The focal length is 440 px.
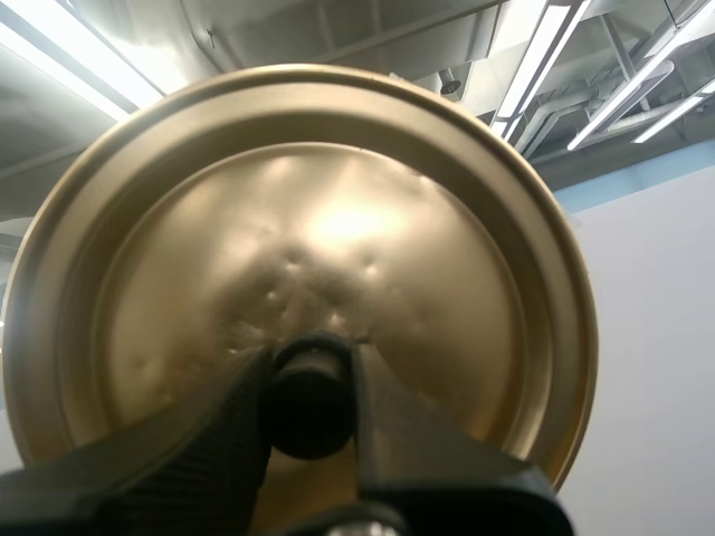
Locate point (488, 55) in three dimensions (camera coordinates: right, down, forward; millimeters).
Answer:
(582, -999, 2037)

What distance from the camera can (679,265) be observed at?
0.397 metres

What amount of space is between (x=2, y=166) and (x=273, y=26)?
4.784 feet

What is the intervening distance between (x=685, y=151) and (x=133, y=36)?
4537 millimetres

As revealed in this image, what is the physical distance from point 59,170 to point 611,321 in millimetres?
2481

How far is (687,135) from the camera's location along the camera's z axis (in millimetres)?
3976

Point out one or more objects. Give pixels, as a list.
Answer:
- gold lid (301, 257)

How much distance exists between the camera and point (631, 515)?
394 mm

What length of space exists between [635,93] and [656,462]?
3.476 metres

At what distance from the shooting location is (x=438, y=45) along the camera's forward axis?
1.837 m

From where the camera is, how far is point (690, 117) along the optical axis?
3.966 m

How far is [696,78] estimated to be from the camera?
11.104 feet

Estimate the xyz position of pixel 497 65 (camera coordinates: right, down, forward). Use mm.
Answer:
(744, -1134, 2427)

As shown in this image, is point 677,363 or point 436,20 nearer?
point 677,363

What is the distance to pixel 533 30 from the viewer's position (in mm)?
1826

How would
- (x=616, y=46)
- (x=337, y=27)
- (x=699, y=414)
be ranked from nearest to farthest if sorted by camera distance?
(x=699, y=414), (x=337, y=27), (x=616, y=46)

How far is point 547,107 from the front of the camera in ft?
10.425

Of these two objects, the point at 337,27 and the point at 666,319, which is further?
the point at 337,27
